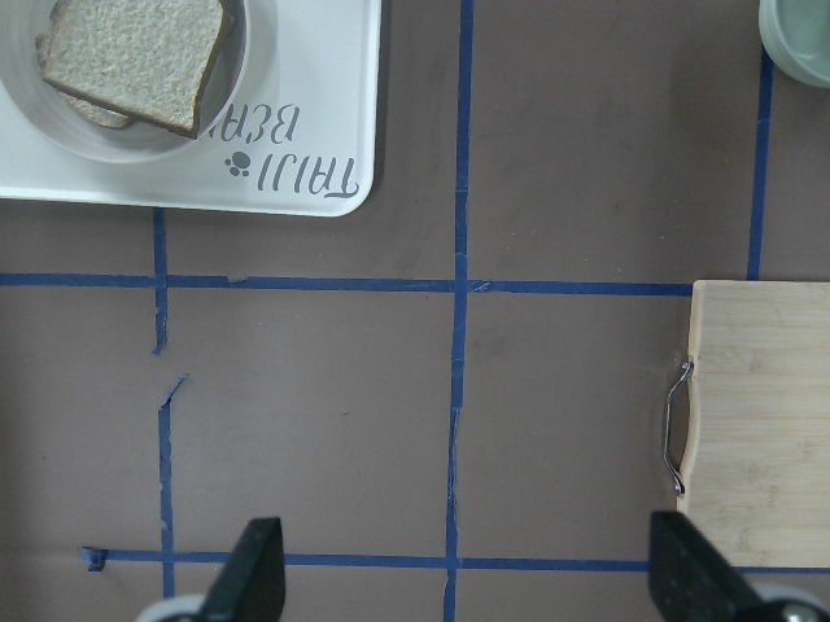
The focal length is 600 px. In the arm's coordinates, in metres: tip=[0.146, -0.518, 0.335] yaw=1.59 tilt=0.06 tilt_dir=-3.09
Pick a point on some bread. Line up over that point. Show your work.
Bread: at (136, 58)
Spot straight below the gripper: (434, 361)
Offset right in the image ≈ -0.206 m
Offset up in the image ≈ 0.226 m
Image right, in the arm's axes = (cos(yaw), sin(yaw)) = (cos(1.59), sin(1.59)) = (-0.019, 1.000)
Image up, in the arm's axes = (-sin(yaw), cos(yaw)) = (-1.000, -0.019)
Move = offset right · image right + offset up · image up = -0.206 · (-0.019, 1.000) + 0.226 · (-1.000, -0.019) = (-0.222, -0.210) m
New position = tip + move = (0.146, -0.518) + (-0.222, -0.210) = (-0.076, -0.728) m
Distance to move = √((-0.222)² + (-0.210)²) = 0.306 m
Lined up before moving (within 0.02 m)? 0.306 ≥ 0.02, so no
